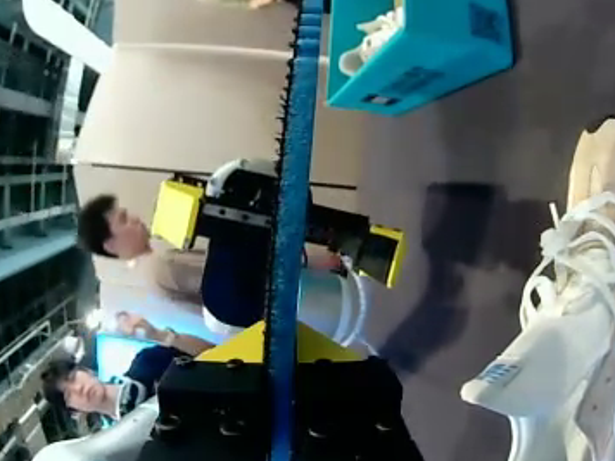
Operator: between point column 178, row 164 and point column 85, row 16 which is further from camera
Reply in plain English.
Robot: It's point column 85, row 16.
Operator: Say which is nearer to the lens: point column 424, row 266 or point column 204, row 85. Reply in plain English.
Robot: Looks like point column 424, row 266.
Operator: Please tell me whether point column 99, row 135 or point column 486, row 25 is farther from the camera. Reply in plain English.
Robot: That's point column 99, row 135.
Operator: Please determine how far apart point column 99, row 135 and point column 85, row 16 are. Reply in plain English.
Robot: approx 4.81 meters
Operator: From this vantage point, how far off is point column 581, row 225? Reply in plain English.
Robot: It's about 0.17 meters away.
